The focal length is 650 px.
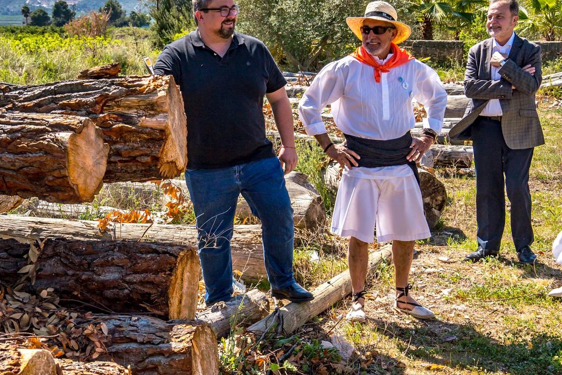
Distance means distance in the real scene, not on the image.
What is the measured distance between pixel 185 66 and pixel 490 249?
3.40 meters

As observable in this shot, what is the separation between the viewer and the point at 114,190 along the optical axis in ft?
22.0

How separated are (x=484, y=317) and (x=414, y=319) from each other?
0.55 m

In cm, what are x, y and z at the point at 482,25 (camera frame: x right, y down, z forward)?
(738, -594, 2422)

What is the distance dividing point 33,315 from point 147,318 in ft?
1.80

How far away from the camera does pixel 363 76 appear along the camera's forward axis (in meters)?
4.64

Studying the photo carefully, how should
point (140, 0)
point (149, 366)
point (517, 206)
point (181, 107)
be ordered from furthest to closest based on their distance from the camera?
1. point (140, 0)
2. point (517, 206)
3. point (181, 107)
4. point (149, 366)

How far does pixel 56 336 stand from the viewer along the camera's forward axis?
3.01 metres

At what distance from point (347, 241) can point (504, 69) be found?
2.05 metres

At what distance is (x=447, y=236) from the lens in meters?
6.80

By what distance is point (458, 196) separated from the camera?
7.77 meters

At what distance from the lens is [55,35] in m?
25.2

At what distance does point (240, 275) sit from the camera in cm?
530

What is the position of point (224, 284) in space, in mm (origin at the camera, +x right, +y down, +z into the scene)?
(-399, 685, 4587)

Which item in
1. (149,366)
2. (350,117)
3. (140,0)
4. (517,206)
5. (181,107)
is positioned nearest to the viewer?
(149,366)

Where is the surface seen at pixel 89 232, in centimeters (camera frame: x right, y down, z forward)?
(-155, 36, 527)

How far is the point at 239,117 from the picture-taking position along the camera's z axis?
4464 millimetres

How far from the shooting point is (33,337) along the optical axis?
2.78 meters

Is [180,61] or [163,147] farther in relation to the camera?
[180,61]

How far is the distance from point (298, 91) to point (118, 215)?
766cm

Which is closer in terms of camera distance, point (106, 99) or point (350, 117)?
point (106, 99)

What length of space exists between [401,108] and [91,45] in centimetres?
1768

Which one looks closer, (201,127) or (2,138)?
(2,138)
